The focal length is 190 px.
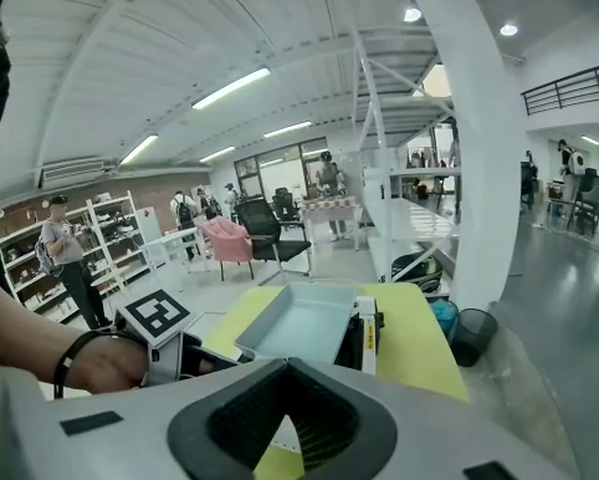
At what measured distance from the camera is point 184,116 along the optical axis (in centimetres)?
292.0

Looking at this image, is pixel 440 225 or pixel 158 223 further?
pixel 158 223

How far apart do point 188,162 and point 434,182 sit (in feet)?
23.742

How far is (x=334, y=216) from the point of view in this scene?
9.018 ft

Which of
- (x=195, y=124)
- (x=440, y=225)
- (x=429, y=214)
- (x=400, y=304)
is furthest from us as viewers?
(x=195, y=124)

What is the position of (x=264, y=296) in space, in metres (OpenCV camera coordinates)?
(-0.130, 0.206, 0.657)

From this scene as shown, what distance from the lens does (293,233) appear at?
3.918 meters

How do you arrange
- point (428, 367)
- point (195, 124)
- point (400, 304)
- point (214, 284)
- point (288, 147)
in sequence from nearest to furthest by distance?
point (428, 367), point (400, 304), point (214, 284), point (195, 124), point (288, 147)

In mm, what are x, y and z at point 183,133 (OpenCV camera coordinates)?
(-2534, -2464, 3578)

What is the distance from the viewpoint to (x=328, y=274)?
215.3 cm

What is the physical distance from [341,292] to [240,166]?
5.743m

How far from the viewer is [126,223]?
3321 millimetres

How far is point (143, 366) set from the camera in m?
0.119

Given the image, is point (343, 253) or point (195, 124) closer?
point (343, 253)

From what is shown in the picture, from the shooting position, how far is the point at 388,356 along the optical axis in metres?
0.329

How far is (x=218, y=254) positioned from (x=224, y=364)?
8.042 feet

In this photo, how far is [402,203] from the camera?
2251 millimetres

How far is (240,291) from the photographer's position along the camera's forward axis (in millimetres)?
2118

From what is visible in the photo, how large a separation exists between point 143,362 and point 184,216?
4.200m

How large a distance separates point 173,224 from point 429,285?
5.707 m

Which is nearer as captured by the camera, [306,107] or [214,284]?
[214,284]

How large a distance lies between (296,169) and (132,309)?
18.009ft

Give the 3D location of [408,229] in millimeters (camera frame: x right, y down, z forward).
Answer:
(770, -90, 1250)
